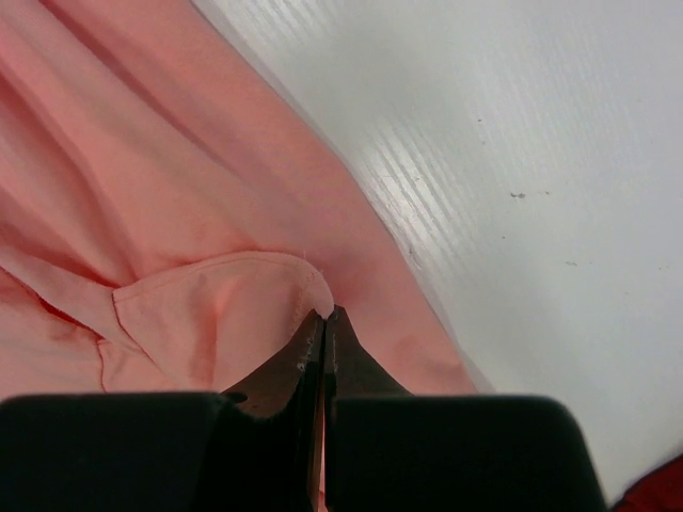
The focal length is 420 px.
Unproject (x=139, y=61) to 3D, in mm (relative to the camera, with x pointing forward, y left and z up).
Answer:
(141, 69, 67)

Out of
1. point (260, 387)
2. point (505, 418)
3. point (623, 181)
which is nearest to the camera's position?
point (505, 418)

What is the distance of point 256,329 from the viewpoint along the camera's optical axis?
172 mm

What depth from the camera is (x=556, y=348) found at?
210mm

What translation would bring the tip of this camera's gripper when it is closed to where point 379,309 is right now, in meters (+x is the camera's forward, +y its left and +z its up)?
(0.038, -0.021, -0.003)

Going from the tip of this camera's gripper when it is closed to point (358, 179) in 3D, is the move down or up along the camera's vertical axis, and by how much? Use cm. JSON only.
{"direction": "up", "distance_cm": 5.1}

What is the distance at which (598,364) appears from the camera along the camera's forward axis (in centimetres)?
21.5

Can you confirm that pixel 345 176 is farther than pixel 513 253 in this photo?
No

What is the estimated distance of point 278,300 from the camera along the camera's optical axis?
17.2cm

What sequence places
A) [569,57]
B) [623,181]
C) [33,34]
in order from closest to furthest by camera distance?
[33,34] → [569,57] → [623,181]

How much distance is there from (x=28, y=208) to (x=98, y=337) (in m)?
0.059

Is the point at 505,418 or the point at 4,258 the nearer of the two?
the point at 505,418

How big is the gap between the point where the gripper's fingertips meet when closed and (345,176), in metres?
0.054

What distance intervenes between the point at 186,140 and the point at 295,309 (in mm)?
76

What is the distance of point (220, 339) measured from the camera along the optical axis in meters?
0.175

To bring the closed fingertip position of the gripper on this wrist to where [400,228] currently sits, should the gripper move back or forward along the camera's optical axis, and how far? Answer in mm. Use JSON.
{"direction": "forward", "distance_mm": 31}

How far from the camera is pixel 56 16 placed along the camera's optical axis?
0.133 metres

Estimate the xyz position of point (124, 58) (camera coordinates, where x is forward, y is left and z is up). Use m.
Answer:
(0.141, 0.074, 0.068)

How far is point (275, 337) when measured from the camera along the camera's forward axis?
0.564 ft

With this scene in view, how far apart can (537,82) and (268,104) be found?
100mm

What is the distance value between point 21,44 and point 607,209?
0.225 m

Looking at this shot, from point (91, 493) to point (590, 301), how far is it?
0.216m

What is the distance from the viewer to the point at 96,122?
0.480ft

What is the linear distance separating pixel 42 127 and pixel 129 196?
0.037 meters

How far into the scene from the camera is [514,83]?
0.156m

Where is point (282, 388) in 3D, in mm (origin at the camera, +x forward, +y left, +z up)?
(78, 11, -24)

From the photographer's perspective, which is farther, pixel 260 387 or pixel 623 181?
pixel 623 181
